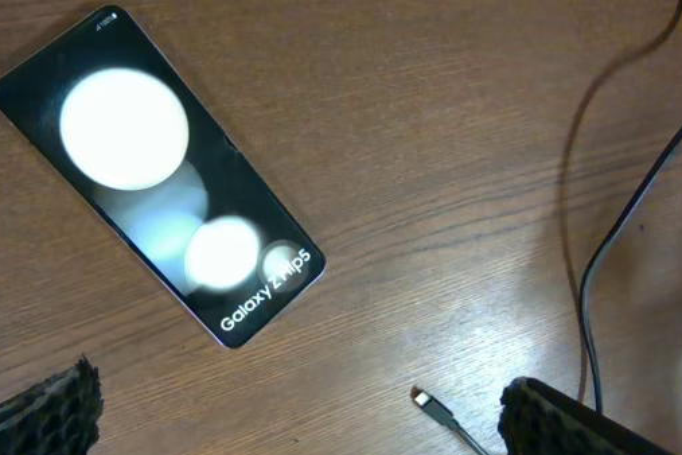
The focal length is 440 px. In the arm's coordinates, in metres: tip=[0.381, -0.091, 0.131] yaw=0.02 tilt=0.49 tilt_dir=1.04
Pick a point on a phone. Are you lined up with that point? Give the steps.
Phone: at (98, 101)
Going straight down, the gripper lands at: (237, 295)
Offset right in the picture ≈ -0.065 m
Offset up in the picture ≈ 0.094 m
Picture right, in the arm's axes = (cos(yaw), sin(yaw)) = (cos(0.02), sin(0.02)) = (1.000, 0.020)
Picture up, in the arm's axes = (-sin(yaw), cos(yaw)) = (-0.020, 1.000)
Move = offset right * picture right + offset up * picture up = -0.065 * (1.000, 0.020) + 0.094 * (-0.020, 1.000) = (-0.067, 0.093) m
New position = tip + move = (0.381, -0.091) + (-0.067, 0.093) = (0.314, 0.002) m
Length of the move = sqrt((-0.067)^2 + 0.093^2) = 0.115 m
Lined up (within 0.02 m)? 0.115 >= 0.02, so no
